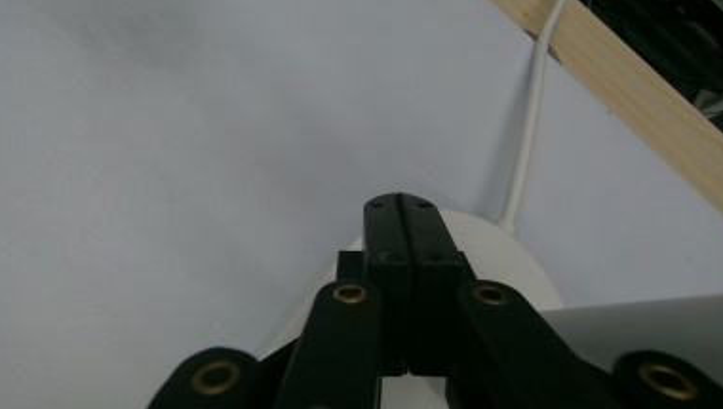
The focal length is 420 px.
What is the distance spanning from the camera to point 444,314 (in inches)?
3.06

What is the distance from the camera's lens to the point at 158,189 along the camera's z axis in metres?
0.154

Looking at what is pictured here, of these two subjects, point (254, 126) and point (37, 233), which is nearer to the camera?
point (37, 233)

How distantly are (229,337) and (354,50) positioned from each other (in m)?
0.141

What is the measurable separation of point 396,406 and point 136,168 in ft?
0.408

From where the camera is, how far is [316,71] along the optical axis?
19.1 centimetres

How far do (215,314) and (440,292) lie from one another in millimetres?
100

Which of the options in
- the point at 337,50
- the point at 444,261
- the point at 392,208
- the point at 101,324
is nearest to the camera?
the point at 444,261

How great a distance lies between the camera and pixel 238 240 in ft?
0.516

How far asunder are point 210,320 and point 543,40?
0.769 feet

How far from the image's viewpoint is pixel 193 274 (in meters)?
0.149

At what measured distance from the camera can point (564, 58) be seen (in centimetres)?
26.8

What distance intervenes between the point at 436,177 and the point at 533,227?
0.054 metres

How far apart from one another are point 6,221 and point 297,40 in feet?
0.442

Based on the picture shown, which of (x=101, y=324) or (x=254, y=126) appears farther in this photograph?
(x=254, y=126)

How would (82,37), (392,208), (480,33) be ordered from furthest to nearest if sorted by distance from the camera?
(480,33)
(82,37)
(392,208)

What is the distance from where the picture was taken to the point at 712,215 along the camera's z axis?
0.239 m

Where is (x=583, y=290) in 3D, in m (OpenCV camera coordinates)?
(0.105, 0.041, 0.198)

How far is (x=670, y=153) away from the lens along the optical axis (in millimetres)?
271

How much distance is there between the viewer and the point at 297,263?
0.161 meters

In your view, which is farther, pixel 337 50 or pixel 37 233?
pixel 337 50

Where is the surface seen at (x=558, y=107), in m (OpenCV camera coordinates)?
(0.109, -0.054, 0.230)

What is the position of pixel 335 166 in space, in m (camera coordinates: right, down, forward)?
(-0.011, -0.017, 0.179)
